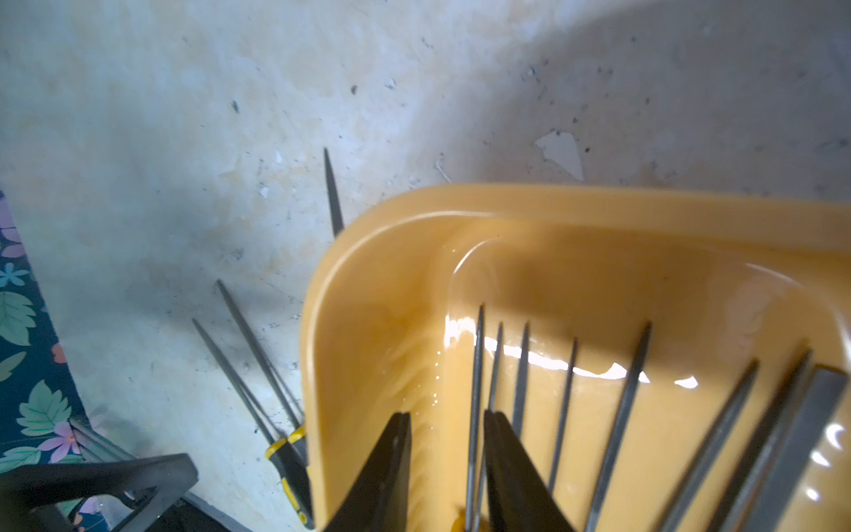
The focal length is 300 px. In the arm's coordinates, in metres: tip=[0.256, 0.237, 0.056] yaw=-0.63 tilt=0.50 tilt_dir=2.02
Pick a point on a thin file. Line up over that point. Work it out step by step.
Thin file: pixel (476, 369)
Where the gripper would land: (481, 360)
Offset right in the image: about -0.002 m
Offset up in the image: about -0.004 m
Image right, in the arm's axes = (cos(yaw), sin(yaw)) = (cos(-0.63), sin(-0.63)) = (0.808, -0.589)
Image up, in the arm's axes = (-sin(yaw), cos(yaw)) = (0.589, 0.808)
Move = offset right * image right + offset up * image up = -0.002 * (0.808, -0.589) + (-0.004) * (0.589, 0.808) = (-0.004, -0.002) m
New position = tip + move = (0.256, 0.237) + (-0.004, -0.002) = (0.252, 0.235) m
Distance to move = sqrt((-0.004)^2 + (-0.002)^2) = 0.004 m
Lined up before the move (within 0.02 m)? 0.004 < 0.02, so yes
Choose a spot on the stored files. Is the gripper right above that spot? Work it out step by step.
Stored files: pixel (622, 415)
Where the gripper would land: (481, 360)
Offset right in the image: about 0.056 m
Offset up in the image: about -0.009 m
Image right, in the arm's axes = (cos(yaw), sin(yaw)) = (cos(-0.63), sin(-0.63)) = (0.808, -0.589)
Image up, in the arm's axes = (-sin(yaw), cos(yaw)) = (0.589, 0.808)
Move = offset right * image right + offset up * image up = 0.056 * (0.808, -0.589) + (-0.009) * (0.589, 0.808) = (0.040, -0.040) m
New position = tip + move = (0.256, 0.237) + (0.040, -0.040) = (0.296, 0.197) m
Distance to move = sqrt(0.040^2 + (-0.040)^2) = 0.057 m
Lined up (within 0.02 m)? 0.057 >= 0.02, so no
